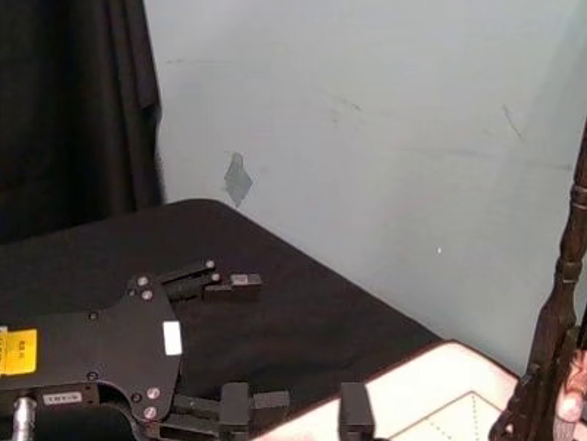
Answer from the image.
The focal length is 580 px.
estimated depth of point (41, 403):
26.6 centimeters
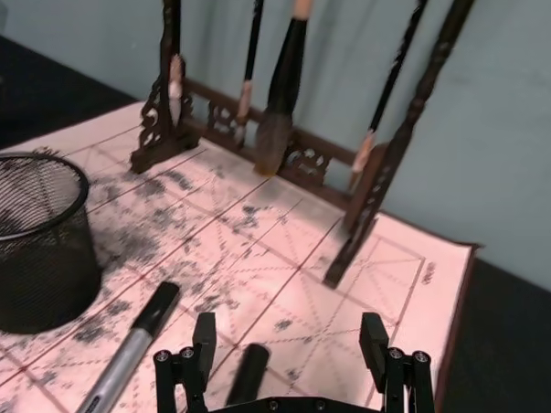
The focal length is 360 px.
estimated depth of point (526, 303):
33.9 centimeters
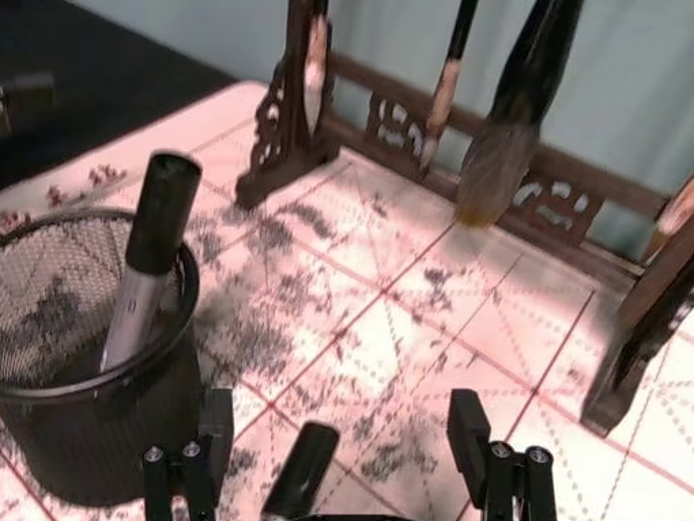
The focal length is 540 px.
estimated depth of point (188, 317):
18.2 centimeters
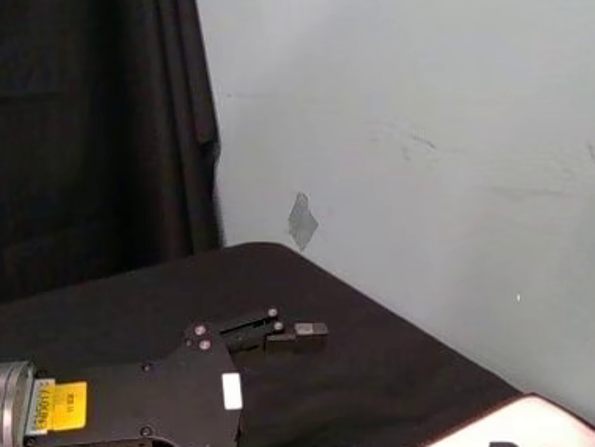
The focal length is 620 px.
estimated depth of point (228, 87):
81.8 centimeters
